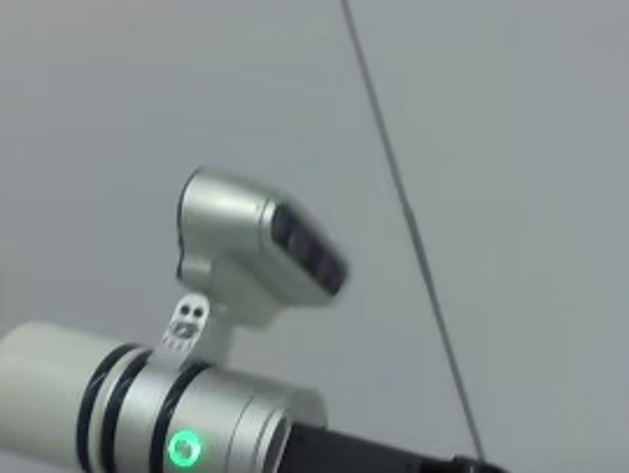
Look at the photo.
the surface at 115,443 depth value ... 0.567 m.
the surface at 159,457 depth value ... 0.562 m.
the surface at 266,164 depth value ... 0.821 m.
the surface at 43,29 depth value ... 0.788 m.
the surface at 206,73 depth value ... 0.807 m.
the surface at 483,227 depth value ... 0.849 m.
